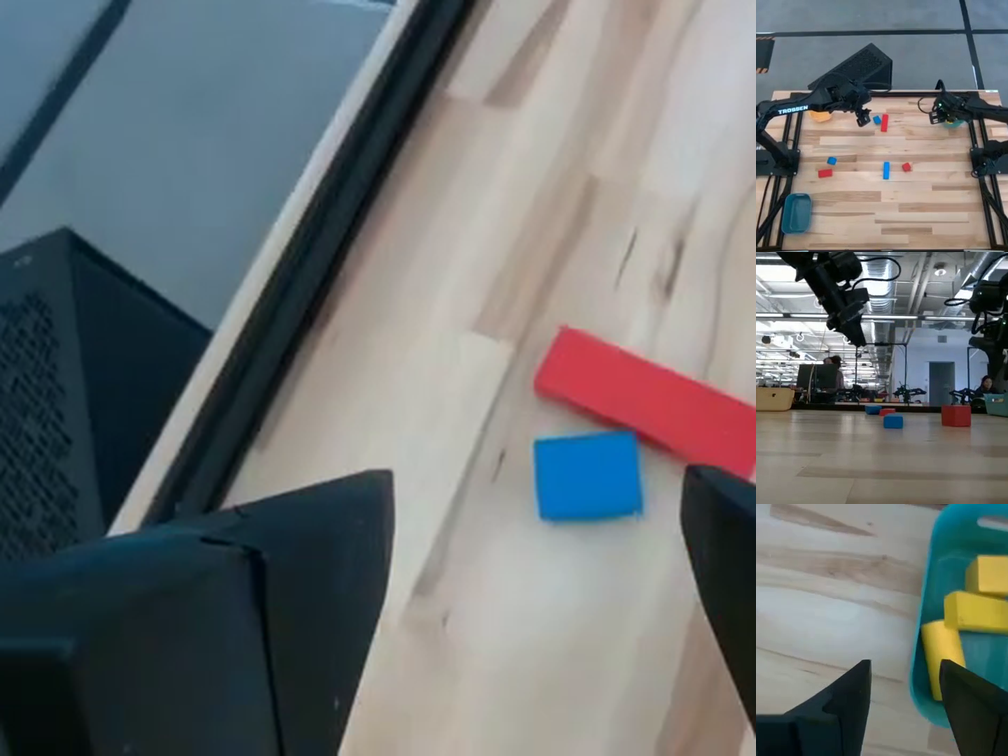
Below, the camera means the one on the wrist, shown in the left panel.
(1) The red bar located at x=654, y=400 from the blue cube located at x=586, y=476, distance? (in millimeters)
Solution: about 42 millimeters
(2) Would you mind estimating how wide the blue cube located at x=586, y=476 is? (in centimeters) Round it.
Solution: about 4 centimeters
